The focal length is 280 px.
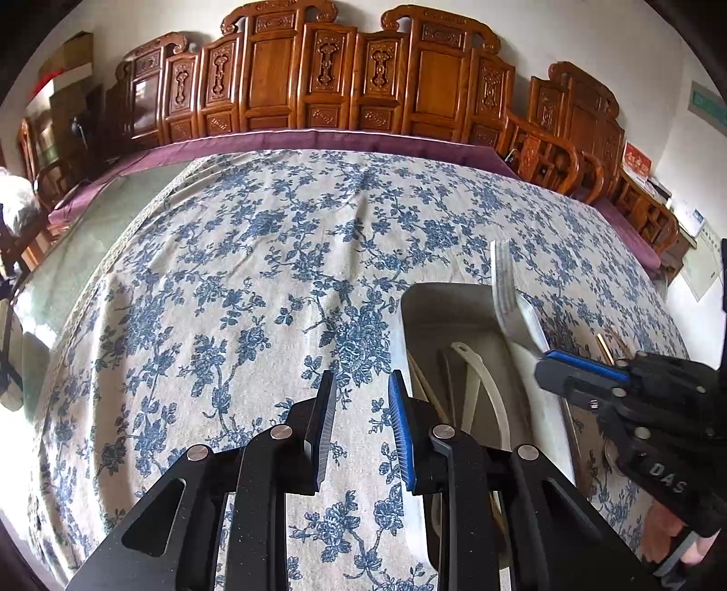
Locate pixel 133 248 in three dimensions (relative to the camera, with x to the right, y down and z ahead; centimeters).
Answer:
(-33.0, -8.7, 29.5)

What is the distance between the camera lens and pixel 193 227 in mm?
326

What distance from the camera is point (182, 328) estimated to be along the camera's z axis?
22.8 cm

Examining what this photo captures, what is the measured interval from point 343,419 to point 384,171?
42.5 cm

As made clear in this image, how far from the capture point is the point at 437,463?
0.230 ft

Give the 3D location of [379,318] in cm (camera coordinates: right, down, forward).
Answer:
(1.5, 0.8, 25.7)

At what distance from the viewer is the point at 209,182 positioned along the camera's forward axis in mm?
407

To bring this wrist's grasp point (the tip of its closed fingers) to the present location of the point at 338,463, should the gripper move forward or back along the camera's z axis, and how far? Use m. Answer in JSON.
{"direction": "forward", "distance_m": 0.045}

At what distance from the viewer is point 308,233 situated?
328mm

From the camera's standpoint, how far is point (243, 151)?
2.588 feet

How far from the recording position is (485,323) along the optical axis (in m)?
0.248

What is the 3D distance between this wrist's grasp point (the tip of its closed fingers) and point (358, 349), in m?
0.105

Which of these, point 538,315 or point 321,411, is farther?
point 538,315

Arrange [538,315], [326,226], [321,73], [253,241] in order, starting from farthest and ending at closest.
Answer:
[321,73]
[326,226]
[253,241]
[538,315]

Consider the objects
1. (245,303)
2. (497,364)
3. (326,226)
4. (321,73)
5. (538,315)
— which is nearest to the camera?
(497,364)

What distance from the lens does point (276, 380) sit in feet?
0.688

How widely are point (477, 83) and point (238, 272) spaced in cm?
124.1

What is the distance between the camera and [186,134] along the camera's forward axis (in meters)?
0.934

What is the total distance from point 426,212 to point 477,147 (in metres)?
0.891

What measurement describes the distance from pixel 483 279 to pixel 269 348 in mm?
244

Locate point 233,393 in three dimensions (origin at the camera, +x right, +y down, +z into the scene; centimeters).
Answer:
(-10.3, 6.6, 19.8)

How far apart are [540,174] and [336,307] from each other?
0.935 m

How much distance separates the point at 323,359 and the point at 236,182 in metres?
0.370

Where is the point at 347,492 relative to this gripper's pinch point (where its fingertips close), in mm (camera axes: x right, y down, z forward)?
(-11, 91, 32)

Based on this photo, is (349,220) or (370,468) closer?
(370,468)

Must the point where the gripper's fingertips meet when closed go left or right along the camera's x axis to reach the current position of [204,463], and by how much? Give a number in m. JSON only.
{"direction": "left", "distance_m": 0.045}

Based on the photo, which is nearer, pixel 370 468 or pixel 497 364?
pixel 370 468
